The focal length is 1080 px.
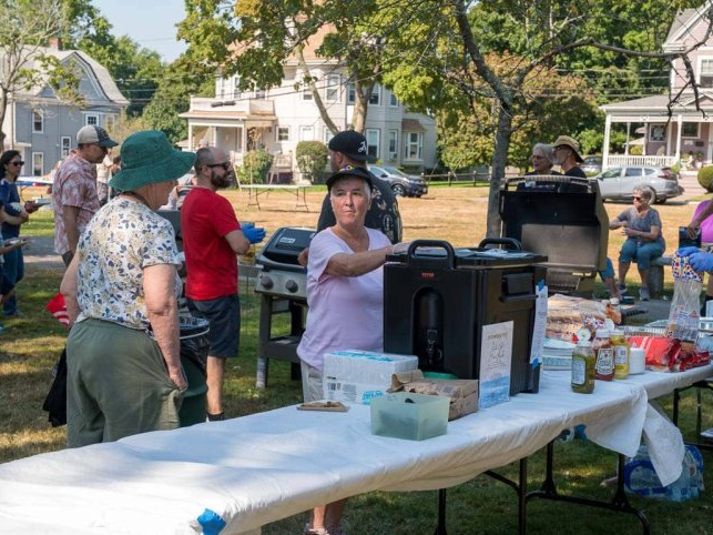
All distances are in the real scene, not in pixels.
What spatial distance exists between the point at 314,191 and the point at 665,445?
41.0 meters

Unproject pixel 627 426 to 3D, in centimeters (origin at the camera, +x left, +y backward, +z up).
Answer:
(-112, -446, -66)

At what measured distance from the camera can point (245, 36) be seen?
461 inches

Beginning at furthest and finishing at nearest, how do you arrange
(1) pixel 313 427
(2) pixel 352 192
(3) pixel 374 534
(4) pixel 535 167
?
(4) pixel 535 167 > (3) pixel 374 534 > (2) pixel 352 192 > (1) pixel 313 427

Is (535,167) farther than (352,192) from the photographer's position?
Yes

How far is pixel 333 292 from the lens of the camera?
4484mm

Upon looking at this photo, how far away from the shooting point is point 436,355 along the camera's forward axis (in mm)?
3941

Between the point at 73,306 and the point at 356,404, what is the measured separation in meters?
1.37

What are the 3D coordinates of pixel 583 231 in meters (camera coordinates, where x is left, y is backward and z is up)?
(-1.69, -8.03, 0.27)

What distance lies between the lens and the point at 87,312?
4.01 meters

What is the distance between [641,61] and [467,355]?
59129 millimetres

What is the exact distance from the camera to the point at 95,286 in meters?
3.96

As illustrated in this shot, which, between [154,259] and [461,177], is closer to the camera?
[154,259]

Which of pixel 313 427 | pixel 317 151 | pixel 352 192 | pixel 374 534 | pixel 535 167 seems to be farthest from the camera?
pixel 317 151

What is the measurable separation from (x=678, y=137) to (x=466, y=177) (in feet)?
39.2

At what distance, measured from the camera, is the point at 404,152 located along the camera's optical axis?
63.3 metres

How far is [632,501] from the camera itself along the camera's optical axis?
593 cm

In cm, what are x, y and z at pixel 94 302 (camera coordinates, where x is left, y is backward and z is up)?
(97, -397, -13)

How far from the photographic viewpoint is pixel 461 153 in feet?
167

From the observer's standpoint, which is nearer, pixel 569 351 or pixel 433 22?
pixel 569 351

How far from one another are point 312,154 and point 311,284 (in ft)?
158

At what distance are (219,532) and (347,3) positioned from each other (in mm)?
8424

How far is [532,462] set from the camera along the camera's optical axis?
21.6ft
